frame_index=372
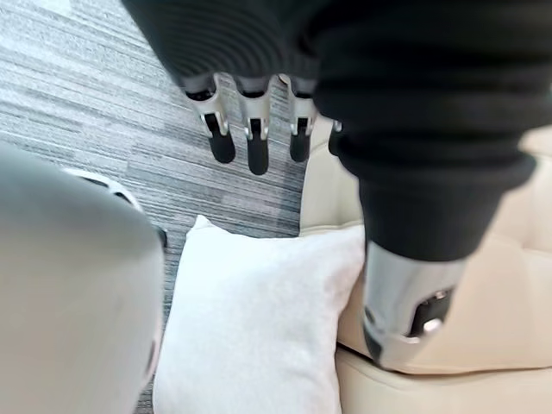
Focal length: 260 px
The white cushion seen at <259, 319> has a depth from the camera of 34.1 centimeters.
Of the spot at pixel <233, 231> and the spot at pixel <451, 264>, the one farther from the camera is the spot at pixel <233, 231>.
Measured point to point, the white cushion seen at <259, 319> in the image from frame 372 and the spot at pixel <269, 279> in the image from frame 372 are 5.2 centimeters apart.
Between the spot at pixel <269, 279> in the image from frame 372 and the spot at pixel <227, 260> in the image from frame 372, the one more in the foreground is the spot at pixel <269, 279> in the image from frame 372.
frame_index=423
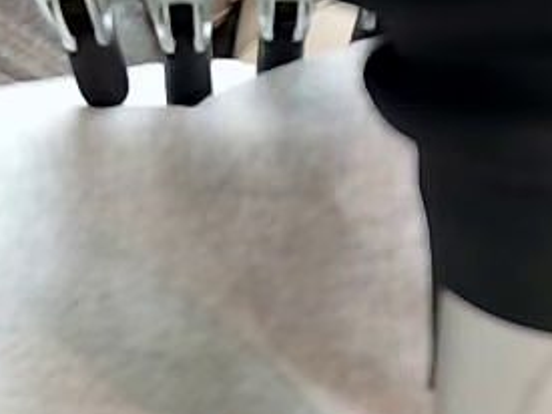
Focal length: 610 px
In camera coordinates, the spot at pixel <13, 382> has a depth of 12.4 centimeters.
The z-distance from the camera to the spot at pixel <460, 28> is 5.7 centimeters.
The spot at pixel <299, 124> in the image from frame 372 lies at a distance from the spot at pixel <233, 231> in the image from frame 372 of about 47.8 centimeters.
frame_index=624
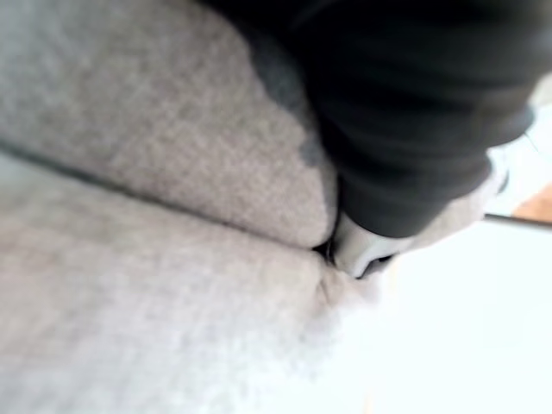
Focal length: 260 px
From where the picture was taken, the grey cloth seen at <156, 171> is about 6.0 centimeters away.
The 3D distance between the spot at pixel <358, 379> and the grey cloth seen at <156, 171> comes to 8.3 centimeters.
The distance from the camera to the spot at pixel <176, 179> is 6.2 centimeters.
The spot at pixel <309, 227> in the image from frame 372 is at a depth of 57.9 centimeters.
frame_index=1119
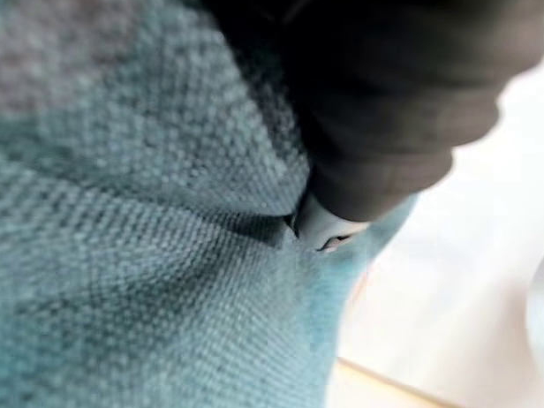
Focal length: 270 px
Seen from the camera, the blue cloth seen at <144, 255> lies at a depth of 7.0 centimeters.
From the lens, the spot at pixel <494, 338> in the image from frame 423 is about 7.0 centimeters away.
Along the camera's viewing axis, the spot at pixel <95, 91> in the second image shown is 14.3 centimeters out.
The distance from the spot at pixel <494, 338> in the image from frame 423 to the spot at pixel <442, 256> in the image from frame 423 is 1.1 centimeters.
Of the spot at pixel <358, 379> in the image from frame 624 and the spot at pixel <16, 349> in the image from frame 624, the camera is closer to the spot at pixel <16, 349> in the image from frame 624.
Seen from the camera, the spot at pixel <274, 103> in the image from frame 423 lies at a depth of 14.2 centimeters.
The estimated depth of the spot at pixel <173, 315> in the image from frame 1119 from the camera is 7.3 centimeters.
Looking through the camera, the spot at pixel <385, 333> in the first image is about 8.2 centimeters away.
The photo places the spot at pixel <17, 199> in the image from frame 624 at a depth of 4.9 centimeters.
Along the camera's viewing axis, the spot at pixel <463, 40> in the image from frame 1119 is 4.5 centimeters out.
